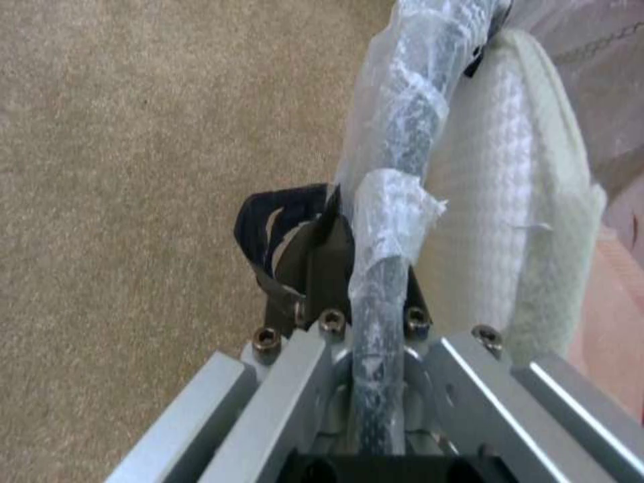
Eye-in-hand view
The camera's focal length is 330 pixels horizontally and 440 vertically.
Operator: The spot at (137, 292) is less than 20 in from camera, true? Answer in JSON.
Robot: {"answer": true}
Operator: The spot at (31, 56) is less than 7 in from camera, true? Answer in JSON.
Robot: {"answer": false}
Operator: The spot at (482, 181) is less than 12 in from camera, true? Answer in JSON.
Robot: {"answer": true}
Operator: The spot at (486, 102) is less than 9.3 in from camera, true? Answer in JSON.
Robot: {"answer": true}
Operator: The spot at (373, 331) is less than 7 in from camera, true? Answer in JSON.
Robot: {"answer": true}
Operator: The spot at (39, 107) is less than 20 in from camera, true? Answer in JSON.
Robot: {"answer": true}
